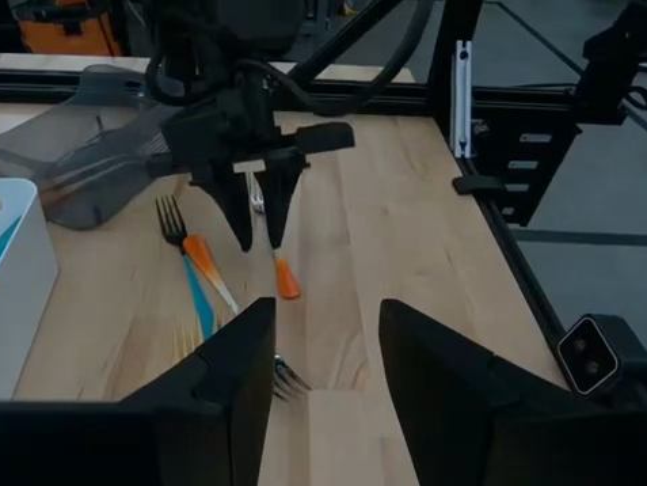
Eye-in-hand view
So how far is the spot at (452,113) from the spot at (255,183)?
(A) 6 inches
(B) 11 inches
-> (B)
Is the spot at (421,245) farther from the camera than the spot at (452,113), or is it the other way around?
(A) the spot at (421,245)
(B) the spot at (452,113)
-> (B)
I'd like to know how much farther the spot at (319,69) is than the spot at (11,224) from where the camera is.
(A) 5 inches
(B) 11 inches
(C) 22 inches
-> (B)
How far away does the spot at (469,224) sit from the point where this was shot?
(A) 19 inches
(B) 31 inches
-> (A)
